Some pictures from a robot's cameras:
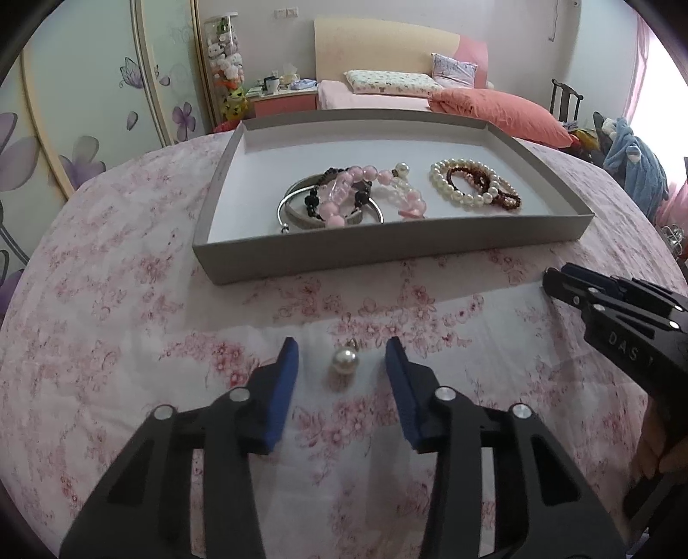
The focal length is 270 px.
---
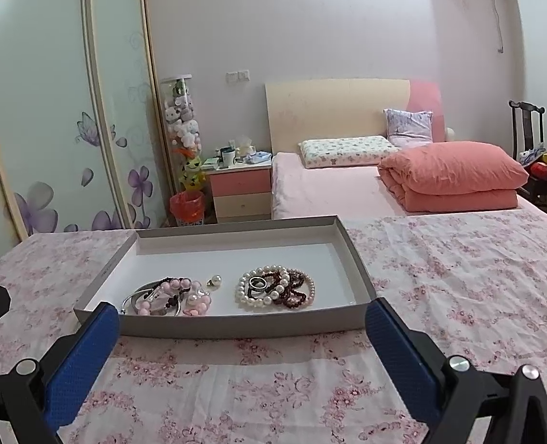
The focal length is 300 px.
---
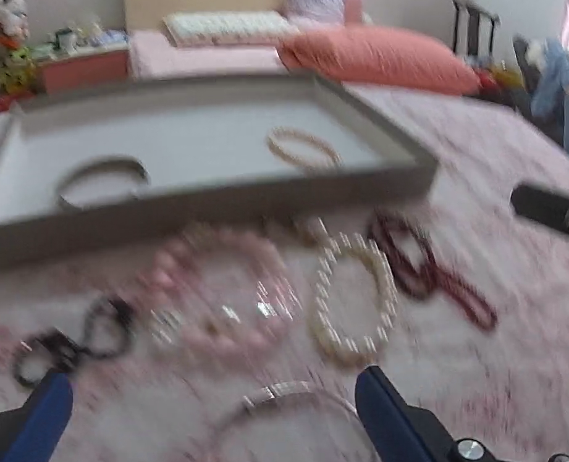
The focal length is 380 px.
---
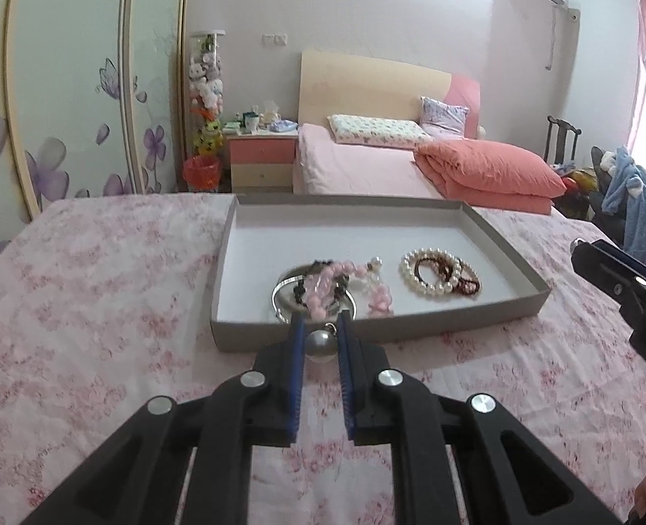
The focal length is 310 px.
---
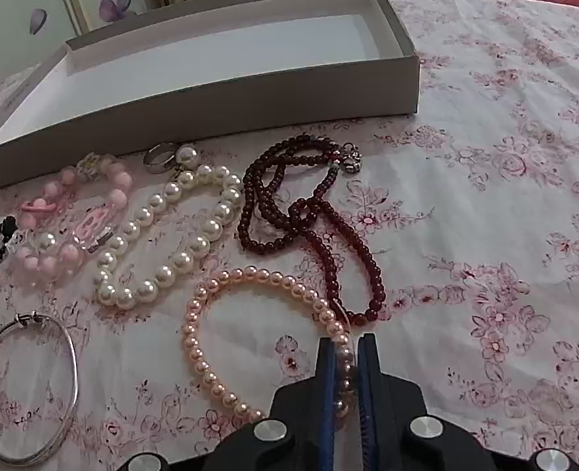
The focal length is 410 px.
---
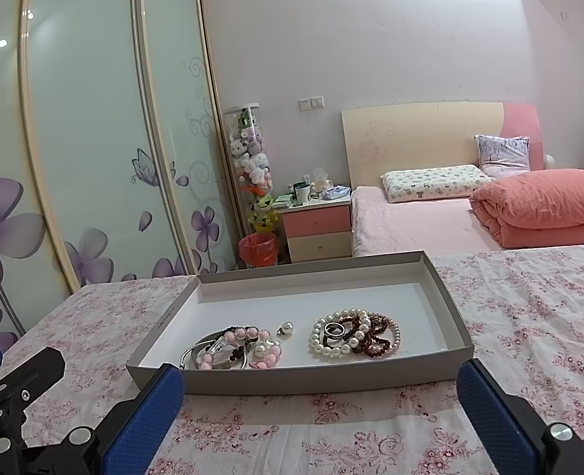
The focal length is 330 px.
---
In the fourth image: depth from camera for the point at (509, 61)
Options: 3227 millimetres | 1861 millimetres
1861 millimetres
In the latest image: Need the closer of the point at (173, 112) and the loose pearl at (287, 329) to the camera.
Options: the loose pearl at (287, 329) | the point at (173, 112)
the loose pearl at (287, 329)
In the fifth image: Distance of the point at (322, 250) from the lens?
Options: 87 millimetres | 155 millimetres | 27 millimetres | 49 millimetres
155 millimetres
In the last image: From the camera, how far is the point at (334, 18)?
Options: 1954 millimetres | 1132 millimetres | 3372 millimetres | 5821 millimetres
1954 millimetres
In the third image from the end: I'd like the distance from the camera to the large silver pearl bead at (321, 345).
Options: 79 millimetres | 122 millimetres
122 millimetres
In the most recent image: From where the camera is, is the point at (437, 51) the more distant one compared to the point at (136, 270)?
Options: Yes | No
Yes
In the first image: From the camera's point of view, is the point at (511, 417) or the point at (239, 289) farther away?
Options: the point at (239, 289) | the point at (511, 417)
the point at (239, 289)
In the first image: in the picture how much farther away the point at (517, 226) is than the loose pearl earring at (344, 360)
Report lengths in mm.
32 millimetres.
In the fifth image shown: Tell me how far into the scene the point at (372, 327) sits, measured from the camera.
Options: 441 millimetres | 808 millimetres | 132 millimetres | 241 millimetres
132 millimetres
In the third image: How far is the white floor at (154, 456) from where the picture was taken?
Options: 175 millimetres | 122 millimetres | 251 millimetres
122 millimetres
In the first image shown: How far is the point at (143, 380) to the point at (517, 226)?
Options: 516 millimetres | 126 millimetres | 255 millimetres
255 millimetres
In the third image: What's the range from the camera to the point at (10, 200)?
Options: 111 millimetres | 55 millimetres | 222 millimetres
222 millimetres
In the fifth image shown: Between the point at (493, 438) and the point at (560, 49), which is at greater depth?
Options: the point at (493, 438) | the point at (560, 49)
the point at (560, 49)
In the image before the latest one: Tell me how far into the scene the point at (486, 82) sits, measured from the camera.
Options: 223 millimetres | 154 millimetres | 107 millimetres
223 millimetres
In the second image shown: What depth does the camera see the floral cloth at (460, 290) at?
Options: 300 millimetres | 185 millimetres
300 millimetres
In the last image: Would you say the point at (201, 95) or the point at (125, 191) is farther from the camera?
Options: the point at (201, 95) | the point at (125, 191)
the point at (201, 95)
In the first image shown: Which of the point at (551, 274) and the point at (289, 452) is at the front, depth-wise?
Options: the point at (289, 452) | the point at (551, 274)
the point at (289, 452)
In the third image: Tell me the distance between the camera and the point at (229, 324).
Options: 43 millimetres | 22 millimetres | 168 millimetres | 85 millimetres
168 millimetres
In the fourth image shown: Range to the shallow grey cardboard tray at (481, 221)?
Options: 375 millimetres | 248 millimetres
375 millimetres
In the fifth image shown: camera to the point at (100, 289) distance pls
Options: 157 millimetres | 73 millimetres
157 millimetres
